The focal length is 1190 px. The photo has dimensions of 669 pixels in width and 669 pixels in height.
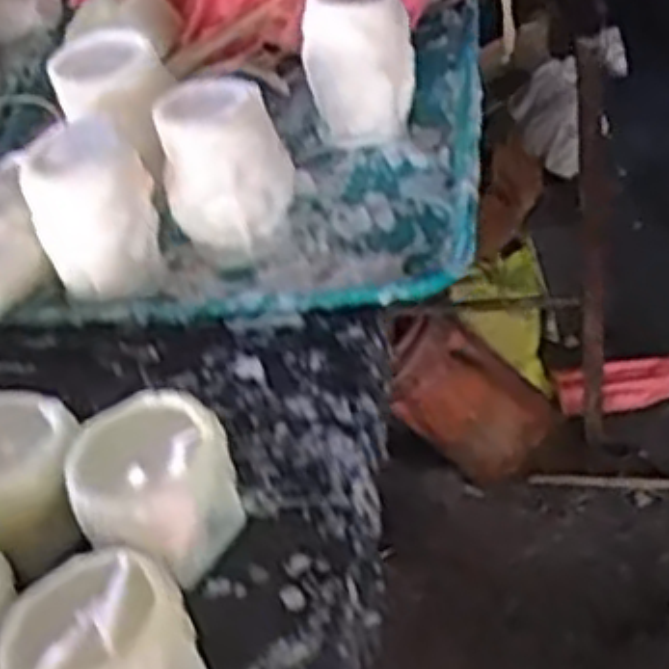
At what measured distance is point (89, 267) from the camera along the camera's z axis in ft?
2.253

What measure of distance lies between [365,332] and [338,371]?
3.7 centimetres

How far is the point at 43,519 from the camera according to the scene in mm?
575

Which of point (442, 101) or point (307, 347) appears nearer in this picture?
point (307, 347)

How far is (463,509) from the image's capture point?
137.6 centimetres

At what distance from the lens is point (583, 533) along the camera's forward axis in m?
1.359

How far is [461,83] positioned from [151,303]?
0.948ft

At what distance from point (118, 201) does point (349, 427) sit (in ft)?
0.606

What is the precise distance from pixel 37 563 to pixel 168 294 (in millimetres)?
194

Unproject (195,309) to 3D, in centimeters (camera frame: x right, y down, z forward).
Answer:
(-8.0, -1.6, 70.3)

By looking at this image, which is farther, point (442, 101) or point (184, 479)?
point (442, 101)

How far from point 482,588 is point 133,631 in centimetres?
87.2

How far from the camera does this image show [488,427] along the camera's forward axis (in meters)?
1.355

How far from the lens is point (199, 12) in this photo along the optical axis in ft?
2.924

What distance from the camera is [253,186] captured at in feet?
2.345

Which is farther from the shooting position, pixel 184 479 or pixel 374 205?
pixel 374 205

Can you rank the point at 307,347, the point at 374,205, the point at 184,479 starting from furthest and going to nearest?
1. the point at 374,205
2. the point at 307,347
3. the point at 184,479

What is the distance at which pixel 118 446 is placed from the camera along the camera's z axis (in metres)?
0.563

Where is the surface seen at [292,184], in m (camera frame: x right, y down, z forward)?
(-0.026, -0.094, 0.738)

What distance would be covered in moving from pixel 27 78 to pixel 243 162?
0.282 meters

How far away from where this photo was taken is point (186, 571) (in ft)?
1.932

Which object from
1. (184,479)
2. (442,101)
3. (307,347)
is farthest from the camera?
(442,101)

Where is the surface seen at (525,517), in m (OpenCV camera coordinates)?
(0.219, 0.206, 1.375)
